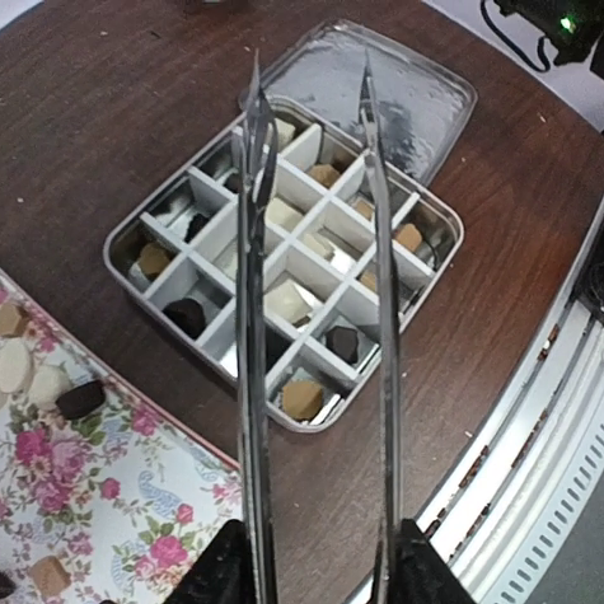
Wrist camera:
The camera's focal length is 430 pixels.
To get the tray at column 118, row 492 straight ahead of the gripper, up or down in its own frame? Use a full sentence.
For pointing at the tray at column 118, row 492, the required vertical shift in gripper coordinates is down.
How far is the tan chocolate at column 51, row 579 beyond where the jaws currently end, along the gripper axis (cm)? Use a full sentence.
To be level with the tan chocolate at column 51, row 579, the gripper must still advance 6.1cm.
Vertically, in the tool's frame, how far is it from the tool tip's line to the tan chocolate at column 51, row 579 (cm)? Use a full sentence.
Looking through the wrist camera, the vertical separation between the gripper's forward line and the tan chocolate at column 51, row 579 is 16.8cm down.
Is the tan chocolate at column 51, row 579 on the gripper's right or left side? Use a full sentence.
Relative to the gripper, the tan chocolate at column 51, row 579 is on the left.
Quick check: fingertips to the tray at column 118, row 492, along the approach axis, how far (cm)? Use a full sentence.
Projected onto the approach axis, the distance from the fingertips to the tray at column 118, row 492 comes to 11.7cm.
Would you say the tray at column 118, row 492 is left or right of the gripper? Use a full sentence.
In this image, the tray at column 118, row 492 sits on the gripper's left.
